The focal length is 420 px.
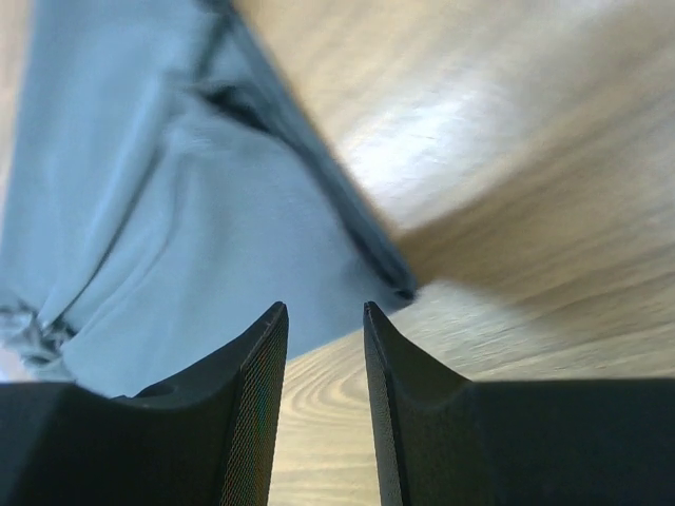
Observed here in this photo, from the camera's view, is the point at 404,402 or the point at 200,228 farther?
the point at 200,228

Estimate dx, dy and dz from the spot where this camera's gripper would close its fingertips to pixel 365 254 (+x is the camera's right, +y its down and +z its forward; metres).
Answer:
(0.016, -0.020, 0.013)

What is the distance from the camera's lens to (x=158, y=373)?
12.20 inches

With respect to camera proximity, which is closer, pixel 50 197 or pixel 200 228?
pixel 200 228

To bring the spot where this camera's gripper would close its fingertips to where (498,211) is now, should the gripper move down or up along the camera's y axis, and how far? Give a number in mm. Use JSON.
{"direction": "up", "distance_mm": 33}

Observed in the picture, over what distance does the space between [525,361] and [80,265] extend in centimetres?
31.2

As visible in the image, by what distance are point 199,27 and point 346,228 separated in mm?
99

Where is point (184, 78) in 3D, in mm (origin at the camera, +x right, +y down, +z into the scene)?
(-68, -77, 179)

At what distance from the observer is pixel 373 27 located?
0.126 meters

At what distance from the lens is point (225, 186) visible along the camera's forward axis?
0.193 meters

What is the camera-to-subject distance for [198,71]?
0.567 feet

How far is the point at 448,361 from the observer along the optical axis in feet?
0.530

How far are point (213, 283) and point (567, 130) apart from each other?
0.184 m

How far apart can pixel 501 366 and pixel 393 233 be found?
0.062 metres

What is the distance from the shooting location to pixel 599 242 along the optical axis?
0.378 feet

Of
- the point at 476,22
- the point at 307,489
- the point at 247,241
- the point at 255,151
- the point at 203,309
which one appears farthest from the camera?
the point at 307,489

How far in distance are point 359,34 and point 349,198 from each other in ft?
0.182

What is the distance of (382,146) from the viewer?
140 mm

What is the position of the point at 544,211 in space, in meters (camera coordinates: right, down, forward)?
(0.059, -0.013, 0.120)

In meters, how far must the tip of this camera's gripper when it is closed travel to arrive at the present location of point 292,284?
0.049

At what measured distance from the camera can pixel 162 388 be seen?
0.075 m

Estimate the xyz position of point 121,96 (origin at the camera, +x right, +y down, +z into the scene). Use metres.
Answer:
(-0.111, -0.081, 0.209)

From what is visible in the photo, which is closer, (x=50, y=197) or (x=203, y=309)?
(x=203, y=309)

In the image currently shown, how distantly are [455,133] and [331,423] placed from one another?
0.546 feet

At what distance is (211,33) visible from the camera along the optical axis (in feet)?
0.526

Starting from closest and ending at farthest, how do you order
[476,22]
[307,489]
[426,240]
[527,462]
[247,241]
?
[527,462] < [476,22] < [426,240] < [247,241] < [307,489]

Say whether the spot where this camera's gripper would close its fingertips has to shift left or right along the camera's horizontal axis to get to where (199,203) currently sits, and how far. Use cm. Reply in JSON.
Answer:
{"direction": "left", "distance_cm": 6.5}
